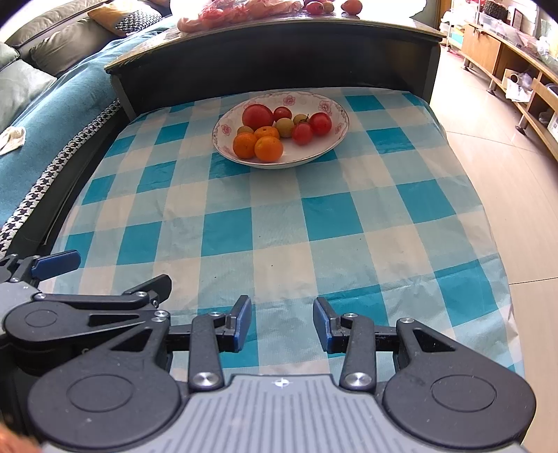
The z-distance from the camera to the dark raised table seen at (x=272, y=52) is 360 mm.
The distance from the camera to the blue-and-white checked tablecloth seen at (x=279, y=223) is 271 mm.
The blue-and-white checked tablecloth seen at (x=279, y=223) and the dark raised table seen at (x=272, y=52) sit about 320 mm from each other.
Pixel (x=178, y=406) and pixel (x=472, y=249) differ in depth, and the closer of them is pixel (x=178, y=406).
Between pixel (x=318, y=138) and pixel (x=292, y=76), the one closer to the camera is pixel (x=318, y=138).
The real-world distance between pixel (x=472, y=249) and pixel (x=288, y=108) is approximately 298 mm.
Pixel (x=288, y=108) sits 337 mm from the camera.
